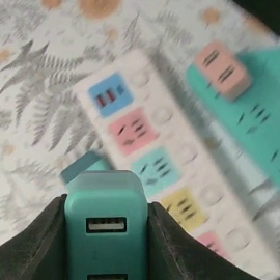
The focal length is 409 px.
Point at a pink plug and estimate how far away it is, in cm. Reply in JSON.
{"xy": [227, 72], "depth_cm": 31.5}
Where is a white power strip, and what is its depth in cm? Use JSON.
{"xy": [138, 132], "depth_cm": 37.0}
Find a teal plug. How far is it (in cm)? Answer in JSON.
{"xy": [107, 256], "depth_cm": 12.3}
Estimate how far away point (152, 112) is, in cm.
37.1
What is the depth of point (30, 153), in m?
0.420
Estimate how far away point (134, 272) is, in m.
0.124
